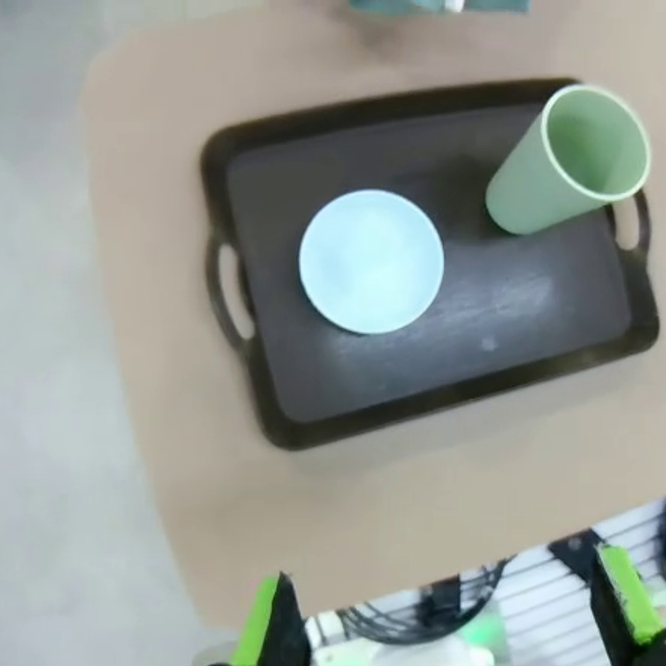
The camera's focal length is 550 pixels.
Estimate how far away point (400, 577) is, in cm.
51.0
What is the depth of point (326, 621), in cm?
58.9
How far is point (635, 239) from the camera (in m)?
0.543
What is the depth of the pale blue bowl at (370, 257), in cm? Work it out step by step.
Real size: about 12.4 cm
Edge pixels: (299, 262), (443, 262)
Apparent size = 443 - 299 = 144 px
Distance = focal length * real size / apparent size = 550 * 12.4 / 144 = 47.4 cm
